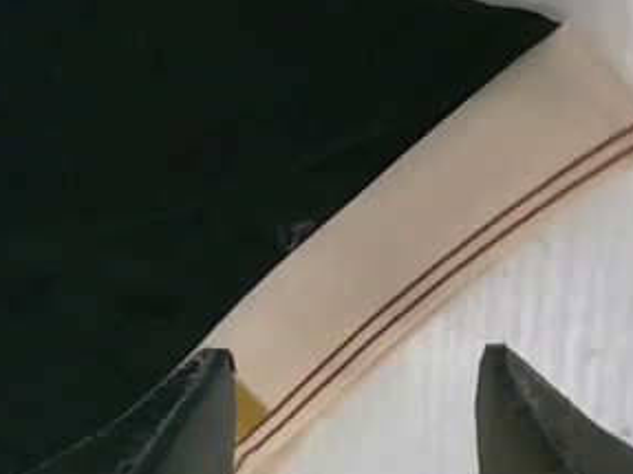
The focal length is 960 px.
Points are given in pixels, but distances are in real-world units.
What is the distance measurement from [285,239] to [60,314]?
0.070 m

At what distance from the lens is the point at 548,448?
0.097 meters

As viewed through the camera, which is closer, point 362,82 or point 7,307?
point 362,82

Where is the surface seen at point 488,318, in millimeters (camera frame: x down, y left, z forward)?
(20, -43, 236)

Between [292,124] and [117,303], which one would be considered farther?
[117,303]

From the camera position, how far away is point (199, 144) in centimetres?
23.8

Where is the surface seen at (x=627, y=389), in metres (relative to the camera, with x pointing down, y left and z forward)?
(0.038, -0.078, 0.234)

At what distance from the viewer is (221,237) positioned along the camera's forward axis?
0.245m

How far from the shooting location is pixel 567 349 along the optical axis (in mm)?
234

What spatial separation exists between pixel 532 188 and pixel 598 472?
5.50 inches

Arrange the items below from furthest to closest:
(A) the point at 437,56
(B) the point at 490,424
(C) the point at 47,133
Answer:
1. (C) the point at 47,133
2. (A) the point at 437,56
3. (B) the point at 490,424

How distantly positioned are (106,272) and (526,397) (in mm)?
164

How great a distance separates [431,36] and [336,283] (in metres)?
0.067

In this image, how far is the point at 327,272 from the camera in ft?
0.794

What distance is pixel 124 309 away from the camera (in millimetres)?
258

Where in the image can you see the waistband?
[442,243]

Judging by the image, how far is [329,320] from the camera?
24.7 cm

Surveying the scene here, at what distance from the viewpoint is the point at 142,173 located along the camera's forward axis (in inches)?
9.61
